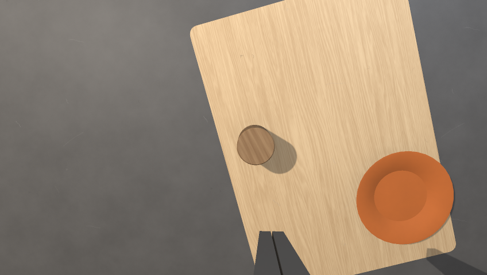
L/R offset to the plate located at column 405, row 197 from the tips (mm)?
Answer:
About 235 millimeters right.
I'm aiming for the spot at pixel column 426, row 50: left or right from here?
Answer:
Right, as far as I can tell.
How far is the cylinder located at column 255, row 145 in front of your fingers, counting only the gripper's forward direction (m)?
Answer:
Approx. 0.263 meters.
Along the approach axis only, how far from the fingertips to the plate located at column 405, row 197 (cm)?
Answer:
Something like 31.5 centimeters.
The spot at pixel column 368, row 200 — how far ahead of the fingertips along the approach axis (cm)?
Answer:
I'd say 30.9 centimeters.
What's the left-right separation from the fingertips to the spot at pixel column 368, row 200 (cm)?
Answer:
Looks like 17.7 centimeters right.
